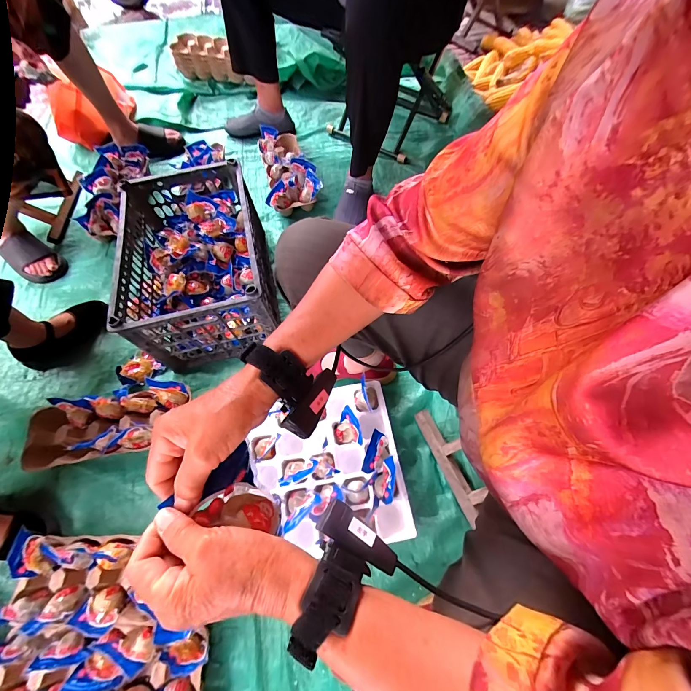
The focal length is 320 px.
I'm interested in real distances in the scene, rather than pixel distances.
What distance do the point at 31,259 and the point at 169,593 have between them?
1325 millimetres

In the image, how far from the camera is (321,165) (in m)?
1.36

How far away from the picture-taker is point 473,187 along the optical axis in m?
0.24

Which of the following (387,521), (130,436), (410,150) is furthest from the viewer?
(410,150)

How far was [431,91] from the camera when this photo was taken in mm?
1459

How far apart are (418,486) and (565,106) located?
0.70 m

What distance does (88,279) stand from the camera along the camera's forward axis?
105.6cm

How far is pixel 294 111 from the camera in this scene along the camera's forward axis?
67.06 inches

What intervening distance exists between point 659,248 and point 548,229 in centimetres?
5.8

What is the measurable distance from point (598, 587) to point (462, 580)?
6.01 inches

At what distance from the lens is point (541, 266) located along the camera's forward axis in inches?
8.66

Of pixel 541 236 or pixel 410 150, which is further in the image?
pixel 410 150

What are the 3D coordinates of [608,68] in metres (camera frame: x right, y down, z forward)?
(0.122, -0.129, 0.146)

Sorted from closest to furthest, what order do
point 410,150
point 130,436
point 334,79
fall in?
point 130,436 → point 410,150 → point 334,79

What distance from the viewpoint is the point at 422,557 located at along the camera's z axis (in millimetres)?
644

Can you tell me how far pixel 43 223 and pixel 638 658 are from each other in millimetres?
1731

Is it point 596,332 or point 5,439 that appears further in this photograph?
point 5,439

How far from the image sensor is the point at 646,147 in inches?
6.06

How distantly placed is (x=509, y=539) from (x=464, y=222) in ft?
1.05

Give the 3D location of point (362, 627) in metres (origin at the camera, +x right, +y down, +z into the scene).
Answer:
(0.012, 0.188, 0.212)

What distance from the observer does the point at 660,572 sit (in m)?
0.16

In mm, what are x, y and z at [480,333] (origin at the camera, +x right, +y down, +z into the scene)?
(125, -11, 290)

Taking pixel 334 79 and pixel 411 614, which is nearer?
pixel 411 614
